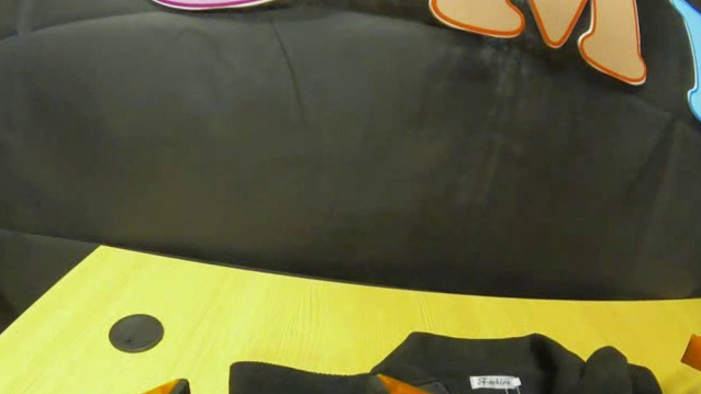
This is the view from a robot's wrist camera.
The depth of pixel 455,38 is 33 centimeters.
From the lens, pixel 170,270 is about 34 centimeters away.
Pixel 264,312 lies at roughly 30 centimeters from the camera.
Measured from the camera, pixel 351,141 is 37 centimeters away.
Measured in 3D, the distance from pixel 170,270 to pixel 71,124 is 24 centimeters.
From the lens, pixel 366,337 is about 30 centimeters away.
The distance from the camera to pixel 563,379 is 22 centimeters.
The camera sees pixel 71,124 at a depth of 32 centimeters.
